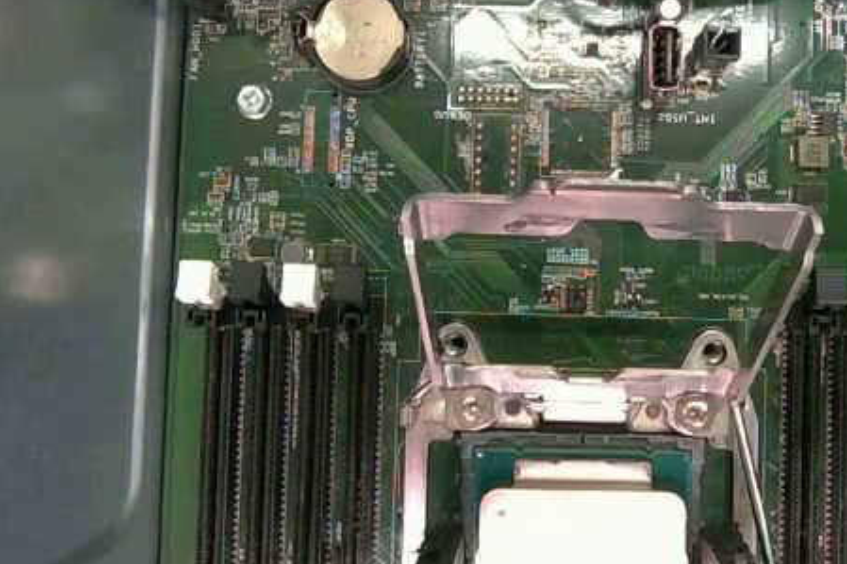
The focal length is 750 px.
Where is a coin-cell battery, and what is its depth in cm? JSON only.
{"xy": [357, 34], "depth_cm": 16.0}
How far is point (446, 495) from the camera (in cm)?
15.9
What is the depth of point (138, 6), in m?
0.151
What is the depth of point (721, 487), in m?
0.160
